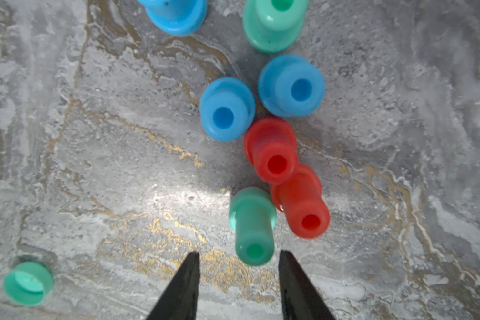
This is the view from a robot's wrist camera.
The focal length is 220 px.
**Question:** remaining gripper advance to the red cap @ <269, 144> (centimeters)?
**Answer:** 1.3 centimeters

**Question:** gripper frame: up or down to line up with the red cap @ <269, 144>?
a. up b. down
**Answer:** a. up

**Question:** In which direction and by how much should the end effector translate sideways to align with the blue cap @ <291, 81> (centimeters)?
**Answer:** 1.6 centimeters right

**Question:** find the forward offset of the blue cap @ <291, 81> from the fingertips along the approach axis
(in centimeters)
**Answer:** 1.3 centimeters

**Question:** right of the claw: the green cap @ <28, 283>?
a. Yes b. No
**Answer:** b. No

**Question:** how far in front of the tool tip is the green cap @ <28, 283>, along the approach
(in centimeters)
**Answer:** 2.5 centimeters

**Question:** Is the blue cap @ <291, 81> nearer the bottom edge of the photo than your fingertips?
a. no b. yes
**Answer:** a. no

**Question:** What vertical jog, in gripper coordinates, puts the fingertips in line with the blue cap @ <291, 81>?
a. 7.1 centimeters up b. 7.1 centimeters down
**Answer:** a. 7.1 centimeters up

